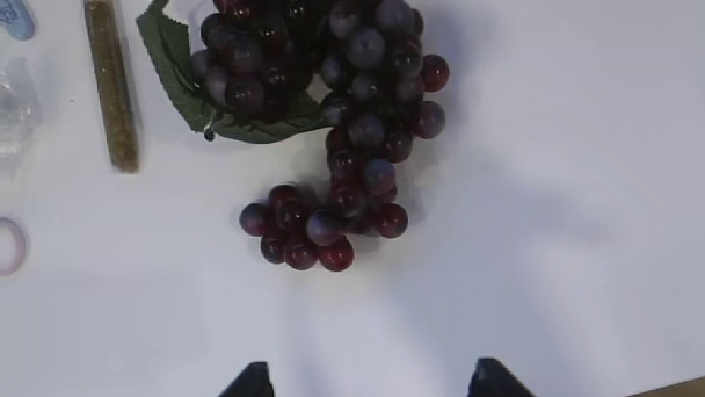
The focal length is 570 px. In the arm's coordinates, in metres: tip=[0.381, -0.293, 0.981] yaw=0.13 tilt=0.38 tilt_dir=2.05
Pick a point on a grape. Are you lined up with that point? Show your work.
Grape: pixel (332, 110)
Going straight down, the gripper lands at: (409, 276)
Offset right in the picture ≈ -0.038 m
Offset up in the picture ≈ 0.087 m
Picture right, in the arm's axes = (cos(yaw), sin(yaw)) = (cos(0.13), sin(0.13)) = (0.992, 0.130)
Picture up, in the arm's axes = (-sin(yaw), cos(yaw)) = (-0.130, 0.992)
Move = offset right × picture right + offset up × picture up = -0.038 × (0.992, 0.130) + 0.087 × (-0.130, 0.992) = (-0.049, 0.081) m
Goal = tip + move = (0.381, -0.293) + (-0.049, 0.081) = (0.332, -0.212) m
Distance to move = √((-0.049)² + 0.081²) = 0.095 m
Lined up (within 0.02 m)? 0.095 ≥ 0.02, so no
